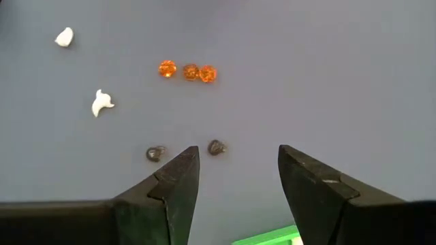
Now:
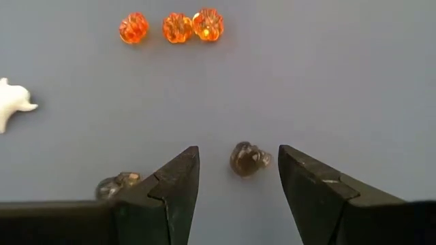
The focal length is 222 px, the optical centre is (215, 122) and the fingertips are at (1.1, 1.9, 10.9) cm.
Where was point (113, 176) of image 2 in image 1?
[153, 147]
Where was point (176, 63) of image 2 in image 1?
[188, 92]
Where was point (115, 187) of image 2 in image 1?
[156, 153]
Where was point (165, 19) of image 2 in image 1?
[185, 66]
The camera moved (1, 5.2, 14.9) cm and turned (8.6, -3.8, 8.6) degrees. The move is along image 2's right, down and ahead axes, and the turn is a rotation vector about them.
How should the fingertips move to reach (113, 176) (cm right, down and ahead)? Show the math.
In image 1: (153, 147)
Lens distortion: small
Without the rotation = (153, 147) rotated by (-8.6, 3.8, -8.6) degrees = (174, 189)
Disparity in x = 174 - 113 = 61 px
Pixels from centre = 174 - 215 = -41 px
Depth = (focal length * move right - pixels from centre * move ahead) / disparity = (222 * 1 - (-41) * 14.9) / 61 = (222 - (-610.9)) / 61 = 832.9 / 61 = 13.7 cm
Right of the camera = (x - centre x) * depth / focal length = (113 - 215) * 13.7 / 222 = -6.3 cm
Down from the camera = (y - centre y) * depth / focal length = (176 - 122) * 13.7 / 222 = 3.3 cm
From the fingertips = (right, down, depth) - fingertips = (-6.3, 3.3, 13.7) - (1.1, 1.9, 10.9) = (-7.4, 1.4, 2.8) cm
Would the fingertips close on that exact spot? no
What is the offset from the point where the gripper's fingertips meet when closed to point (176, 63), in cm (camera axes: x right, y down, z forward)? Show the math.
In image 1: (188, 92)
Lens distortion: small
Without the rotation = (188, 92) rotated by (-8.6, 3.8, -8.6) degrees = (201, 129)
Disparity in y = 129 - 63 = 66 px
Pixels from centre = 129 - 122 = 7 px
Depth = (focal length * move down - pixels from centre * move ahead) / disparity = (222 * 5.2 - 7 * 14.9) / 66 = (1154.4 - 104.3) / 66 = 1050.1 / 66 = 15.9 cm
Right of the camera = (x - centre x) * depth / focal length = (176 - 215) * 15.9 / 222 = -2.8 cm
Down from the camera = (y - centre y) * depth / focal length = (63 - 122) * 15.9 / 222 = -4.2 cm
From the fingertips = (right, down, depth) - fingertips = (-2.8, -4.2, 15.9) - (1.1, 1.9, 10.9) = (-3.9, -6.1, 5.0) cm
Would the fingertips close on that exact spot? no
